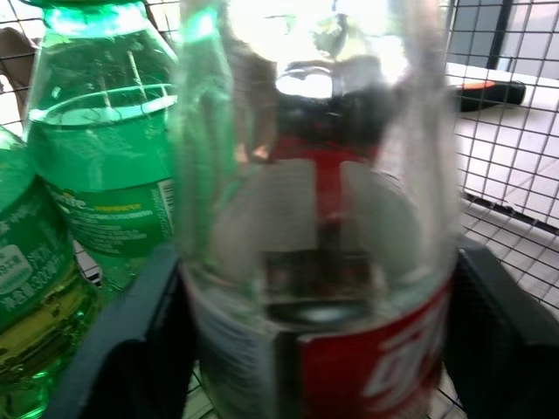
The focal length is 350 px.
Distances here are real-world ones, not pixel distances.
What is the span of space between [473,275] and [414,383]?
0.024m

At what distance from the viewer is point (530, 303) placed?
2.46 inches

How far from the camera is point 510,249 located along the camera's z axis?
0.238m

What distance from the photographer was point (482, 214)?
270 mm

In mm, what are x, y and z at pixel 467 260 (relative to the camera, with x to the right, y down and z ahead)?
(39, 11, 72)

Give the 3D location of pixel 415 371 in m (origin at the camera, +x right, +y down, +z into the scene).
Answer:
(0.025, 0.030, 0.064)

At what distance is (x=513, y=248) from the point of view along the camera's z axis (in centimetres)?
23.8

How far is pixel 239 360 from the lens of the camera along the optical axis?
2.40 inches

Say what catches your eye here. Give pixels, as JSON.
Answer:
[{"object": "glass bottle", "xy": [322, 218]}]

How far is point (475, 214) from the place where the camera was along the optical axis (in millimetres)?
272

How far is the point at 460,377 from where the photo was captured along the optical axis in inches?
2.79

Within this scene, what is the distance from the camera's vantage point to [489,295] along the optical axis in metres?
0.064
